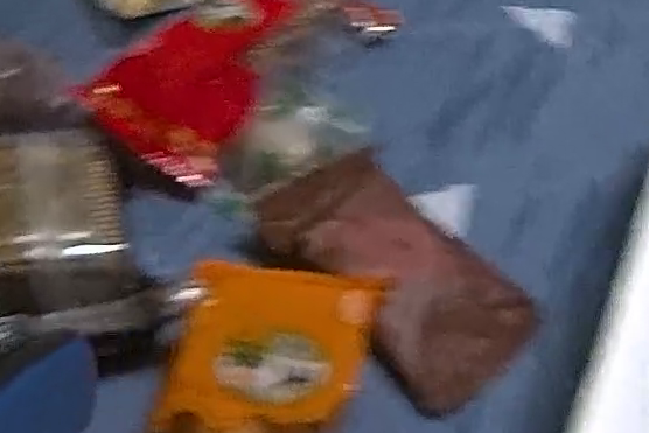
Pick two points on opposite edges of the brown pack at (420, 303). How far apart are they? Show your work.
Real size ≈ 9.0 cm
Endpoints: (290, 182), (498, 375)
Size in pixels = √((498 - 290)² + (375 - 182)²) = 284 px
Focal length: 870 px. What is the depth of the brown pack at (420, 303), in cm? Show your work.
Distance = focal length × real size / size in pixels = 870 × 9.0 / 284 = 27.6 cm
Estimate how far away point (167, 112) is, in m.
0.29
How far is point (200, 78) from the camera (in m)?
0.30
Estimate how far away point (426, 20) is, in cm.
39.4
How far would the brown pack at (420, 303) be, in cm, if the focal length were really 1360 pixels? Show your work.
Distance = focal length × real size / size in pixels = 1360 × 9.0 / 284 = 43.1 cm
